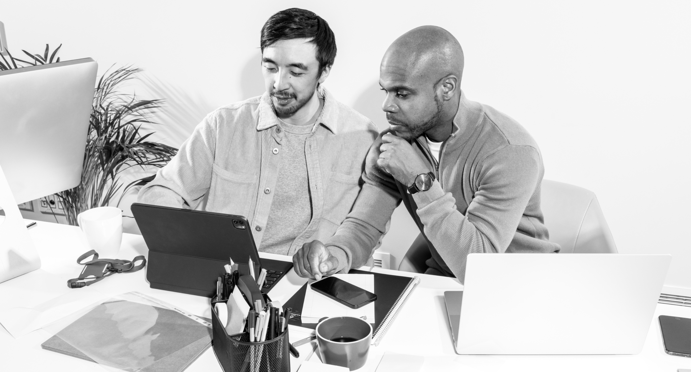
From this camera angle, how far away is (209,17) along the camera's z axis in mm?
2373

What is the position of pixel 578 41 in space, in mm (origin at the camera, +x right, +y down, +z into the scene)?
(890, -552, 1946)

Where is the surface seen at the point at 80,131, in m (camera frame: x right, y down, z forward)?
(-0.75, -0.16, 1.45)

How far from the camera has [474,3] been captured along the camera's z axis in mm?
2014

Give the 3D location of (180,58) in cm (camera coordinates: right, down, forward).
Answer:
(-80, -62, 248)

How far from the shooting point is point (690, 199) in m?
1.99

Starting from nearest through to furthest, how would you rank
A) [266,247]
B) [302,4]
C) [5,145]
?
[5,145], [266,247], [302,4]

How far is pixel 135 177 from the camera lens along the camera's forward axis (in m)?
2.81

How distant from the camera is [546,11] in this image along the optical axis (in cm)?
195

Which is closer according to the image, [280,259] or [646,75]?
[280,259]

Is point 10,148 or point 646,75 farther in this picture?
point 646,75

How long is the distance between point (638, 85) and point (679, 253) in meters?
0.71

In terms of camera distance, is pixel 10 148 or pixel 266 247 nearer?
pixel 10 148

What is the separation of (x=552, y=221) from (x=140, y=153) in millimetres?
2025

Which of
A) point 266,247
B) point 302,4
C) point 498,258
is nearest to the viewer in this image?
point 498,258

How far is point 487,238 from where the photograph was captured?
1.32m

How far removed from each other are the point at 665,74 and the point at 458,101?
3.20 ft

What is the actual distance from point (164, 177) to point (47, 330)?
0.72 metres

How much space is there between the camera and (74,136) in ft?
4.71

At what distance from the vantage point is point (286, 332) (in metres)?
0.89

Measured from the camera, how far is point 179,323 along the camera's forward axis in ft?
3.56

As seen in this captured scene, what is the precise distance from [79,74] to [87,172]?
1279 mm

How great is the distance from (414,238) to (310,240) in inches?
30.8
